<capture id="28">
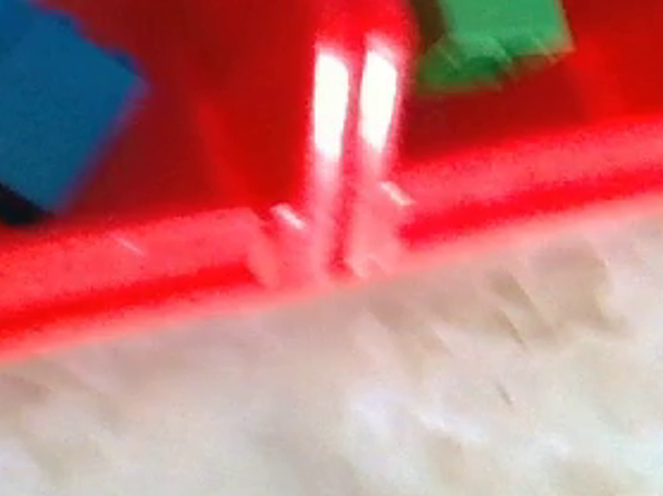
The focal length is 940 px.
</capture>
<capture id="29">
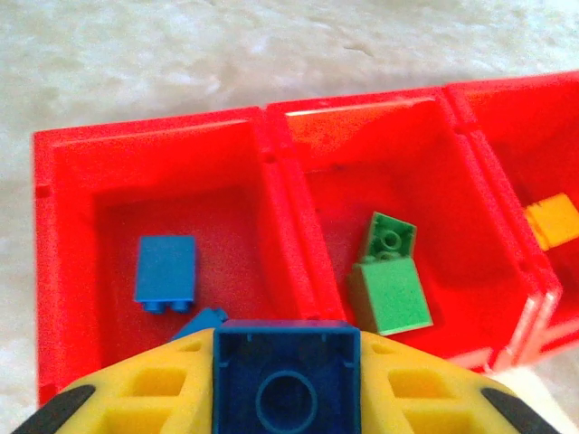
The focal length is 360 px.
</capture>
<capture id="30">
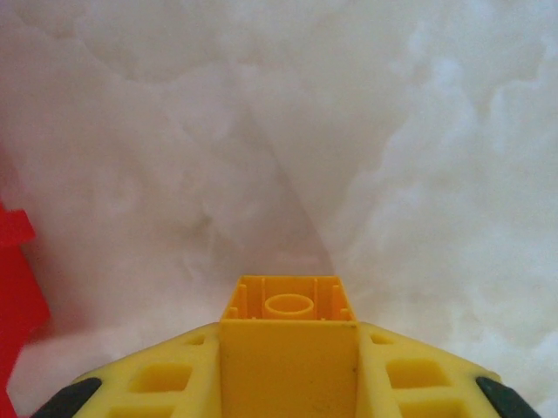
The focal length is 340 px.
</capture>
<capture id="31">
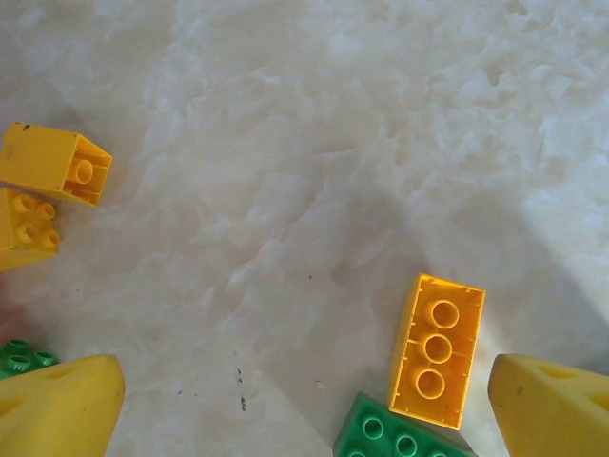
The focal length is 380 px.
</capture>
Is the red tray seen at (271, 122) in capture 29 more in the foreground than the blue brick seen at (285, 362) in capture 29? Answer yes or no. no
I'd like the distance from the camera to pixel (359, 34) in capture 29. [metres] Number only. 0.347
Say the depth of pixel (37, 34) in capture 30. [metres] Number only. 0.105
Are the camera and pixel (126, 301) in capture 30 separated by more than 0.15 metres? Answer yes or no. no
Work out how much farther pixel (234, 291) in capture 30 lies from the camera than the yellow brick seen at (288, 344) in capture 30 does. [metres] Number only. 0.021
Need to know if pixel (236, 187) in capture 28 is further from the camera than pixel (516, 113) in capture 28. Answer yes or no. no
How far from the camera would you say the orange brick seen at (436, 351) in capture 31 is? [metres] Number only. 0.175
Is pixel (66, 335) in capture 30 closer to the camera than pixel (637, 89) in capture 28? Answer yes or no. yes
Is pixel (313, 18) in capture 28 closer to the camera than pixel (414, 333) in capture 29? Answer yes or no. yes
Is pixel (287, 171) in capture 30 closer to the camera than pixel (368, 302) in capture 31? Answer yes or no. yes
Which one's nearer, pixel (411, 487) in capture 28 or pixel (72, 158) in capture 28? pixel (72, 158) in capture 28
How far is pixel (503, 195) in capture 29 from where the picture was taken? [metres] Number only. 0.204
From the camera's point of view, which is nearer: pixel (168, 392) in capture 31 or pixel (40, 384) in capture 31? pixel (40, 384) in capture 31
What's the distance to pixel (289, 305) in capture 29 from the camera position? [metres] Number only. 0.186
